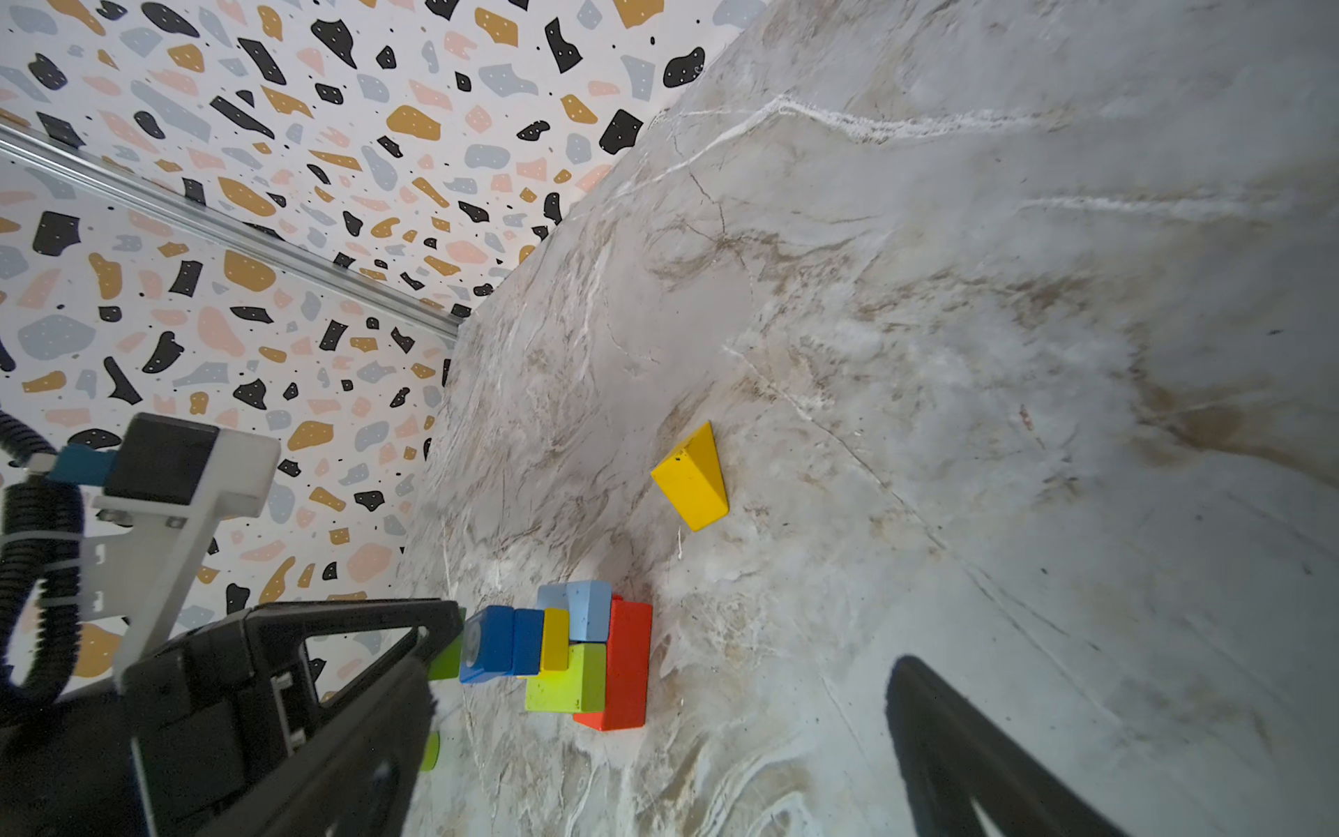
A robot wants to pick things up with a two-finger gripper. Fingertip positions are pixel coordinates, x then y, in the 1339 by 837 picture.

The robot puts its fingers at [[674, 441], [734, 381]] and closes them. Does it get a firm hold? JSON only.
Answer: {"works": false, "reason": "misses"}

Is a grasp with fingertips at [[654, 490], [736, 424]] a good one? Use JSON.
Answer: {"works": true}

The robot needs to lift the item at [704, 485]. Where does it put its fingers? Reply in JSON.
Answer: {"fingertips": [[654, 500], [743, 442]]}

